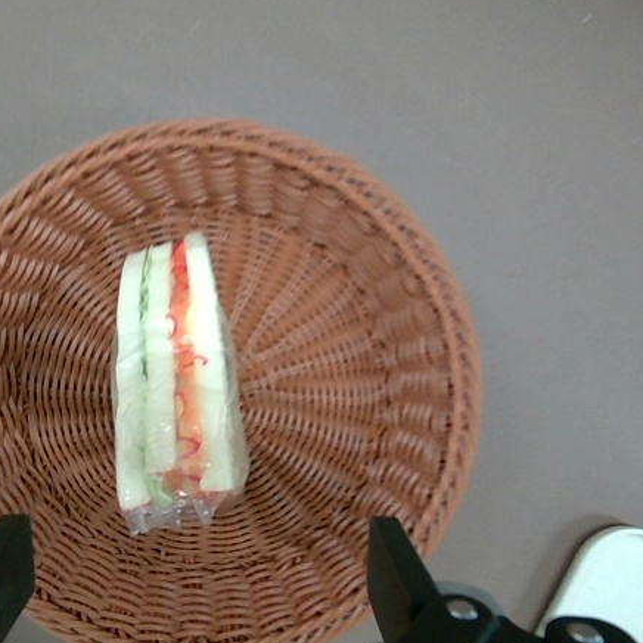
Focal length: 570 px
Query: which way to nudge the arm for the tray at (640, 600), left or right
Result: right
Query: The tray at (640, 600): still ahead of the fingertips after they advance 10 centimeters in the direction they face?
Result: yes
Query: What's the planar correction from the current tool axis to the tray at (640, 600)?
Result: 27.2 centimeters right and 15.1 centimeters down
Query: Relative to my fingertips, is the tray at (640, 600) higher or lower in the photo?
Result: lower
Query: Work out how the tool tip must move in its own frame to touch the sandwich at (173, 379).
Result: 2.0 centimeters left, 2.2 centimeters up and 9.0 centimeters forward
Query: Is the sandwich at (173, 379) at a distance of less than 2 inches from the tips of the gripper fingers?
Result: no
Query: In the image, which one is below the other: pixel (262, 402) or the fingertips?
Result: the fingertips
